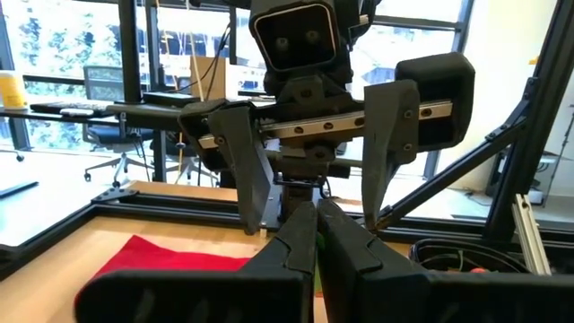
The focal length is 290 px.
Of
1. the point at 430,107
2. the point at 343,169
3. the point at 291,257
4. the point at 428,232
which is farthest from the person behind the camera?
the point at 343,169

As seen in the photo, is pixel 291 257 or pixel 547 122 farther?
pixel 547 122

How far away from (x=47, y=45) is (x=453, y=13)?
408.3 cm

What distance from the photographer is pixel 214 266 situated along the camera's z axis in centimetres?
39.9

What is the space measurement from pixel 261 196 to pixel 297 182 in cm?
32.2

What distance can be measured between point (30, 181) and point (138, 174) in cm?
85.3

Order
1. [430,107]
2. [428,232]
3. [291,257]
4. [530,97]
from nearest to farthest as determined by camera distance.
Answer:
[291,257], [430,107], [530,97], [428,232]

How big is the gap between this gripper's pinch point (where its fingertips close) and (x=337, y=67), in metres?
0.11

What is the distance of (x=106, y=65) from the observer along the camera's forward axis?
295.0 centimetres

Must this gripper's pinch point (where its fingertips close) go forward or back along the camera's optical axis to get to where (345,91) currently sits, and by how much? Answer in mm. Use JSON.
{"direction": "forward", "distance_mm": 79}

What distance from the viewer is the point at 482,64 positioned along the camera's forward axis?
9.065 feet

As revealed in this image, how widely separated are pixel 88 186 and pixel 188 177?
918mm

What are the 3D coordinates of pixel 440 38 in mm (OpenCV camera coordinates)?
(1518, -1268, 2891)

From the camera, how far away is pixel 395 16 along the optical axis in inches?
112.26

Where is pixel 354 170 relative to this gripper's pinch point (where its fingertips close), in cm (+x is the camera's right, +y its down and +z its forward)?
(16.9, -0.1, 69.1)

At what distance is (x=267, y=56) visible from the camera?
18.0 centimetres

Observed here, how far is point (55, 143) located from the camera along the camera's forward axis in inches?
123.60

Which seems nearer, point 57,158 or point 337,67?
point 337,67

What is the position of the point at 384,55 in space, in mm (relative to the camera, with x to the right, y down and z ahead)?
(979, -1129, 2990)

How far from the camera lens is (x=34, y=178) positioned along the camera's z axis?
2601 millimetres

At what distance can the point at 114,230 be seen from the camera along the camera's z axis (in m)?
0.49

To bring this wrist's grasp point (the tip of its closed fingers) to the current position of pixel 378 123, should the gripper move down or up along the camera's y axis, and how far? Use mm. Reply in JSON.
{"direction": "up", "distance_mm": 42}

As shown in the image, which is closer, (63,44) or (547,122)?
(547,122)

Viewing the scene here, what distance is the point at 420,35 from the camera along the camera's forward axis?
9.527ft

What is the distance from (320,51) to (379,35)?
3.15 meters

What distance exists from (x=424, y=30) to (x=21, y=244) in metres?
3.36

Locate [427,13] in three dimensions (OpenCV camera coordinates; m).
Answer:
(1.348, -1.473, 2.816)
